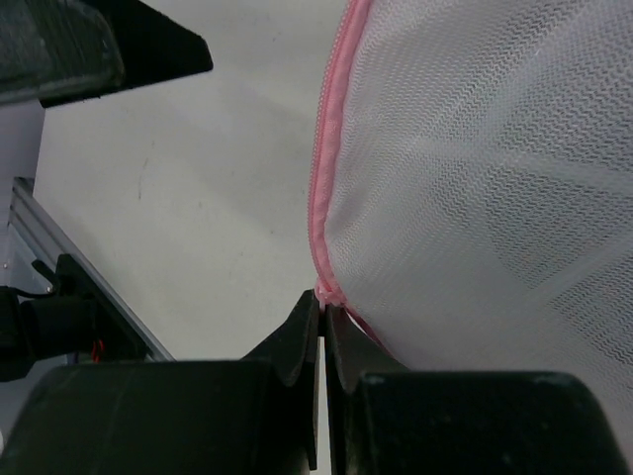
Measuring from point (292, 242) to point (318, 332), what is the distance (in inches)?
6.52

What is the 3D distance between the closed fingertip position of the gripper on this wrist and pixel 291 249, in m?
0.13

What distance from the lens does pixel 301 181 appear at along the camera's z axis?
268 millimetres

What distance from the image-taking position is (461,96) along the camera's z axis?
130mm

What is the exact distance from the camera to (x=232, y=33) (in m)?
0.30

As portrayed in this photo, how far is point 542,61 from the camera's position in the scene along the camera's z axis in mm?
121

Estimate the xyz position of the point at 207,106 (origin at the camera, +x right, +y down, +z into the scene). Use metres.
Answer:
(-0.098, -0.115, 0.324)

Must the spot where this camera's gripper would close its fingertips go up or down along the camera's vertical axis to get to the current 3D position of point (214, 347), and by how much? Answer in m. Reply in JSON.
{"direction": "down", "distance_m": 0.071}

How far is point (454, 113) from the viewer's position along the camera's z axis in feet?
0.43

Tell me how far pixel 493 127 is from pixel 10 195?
0.70m

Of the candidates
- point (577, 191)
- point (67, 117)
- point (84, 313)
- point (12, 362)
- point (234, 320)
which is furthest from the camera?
point (67, 117)

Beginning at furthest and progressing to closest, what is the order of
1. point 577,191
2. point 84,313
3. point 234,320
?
point 84,313 > point 234,320 > point 577,191

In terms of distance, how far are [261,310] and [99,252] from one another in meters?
0.26

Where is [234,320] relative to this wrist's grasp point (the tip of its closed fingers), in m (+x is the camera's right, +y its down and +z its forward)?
(-0.071, 0.044, 0.164)

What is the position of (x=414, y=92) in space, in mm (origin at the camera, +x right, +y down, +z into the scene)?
(31, -52, 132)

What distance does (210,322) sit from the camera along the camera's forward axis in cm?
33.2

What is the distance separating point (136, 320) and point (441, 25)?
391mm

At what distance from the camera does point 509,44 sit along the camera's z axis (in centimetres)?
12.4

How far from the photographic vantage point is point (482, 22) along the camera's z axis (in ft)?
0.41

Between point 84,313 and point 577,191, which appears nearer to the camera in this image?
point 577,191

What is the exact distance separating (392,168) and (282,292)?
0.17 meters

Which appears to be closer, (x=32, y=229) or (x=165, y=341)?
(x=165, y=341)

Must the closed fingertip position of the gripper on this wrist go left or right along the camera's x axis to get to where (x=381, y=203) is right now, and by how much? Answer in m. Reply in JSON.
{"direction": "right", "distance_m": 0.021}

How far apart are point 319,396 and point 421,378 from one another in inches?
3.29

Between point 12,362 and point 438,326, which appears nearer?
point 438,326

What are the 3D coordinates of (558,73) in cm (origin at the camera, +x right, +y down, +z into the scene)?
(7.3, -5.3, 12.0)

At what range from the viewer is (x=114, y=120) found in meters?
0.41
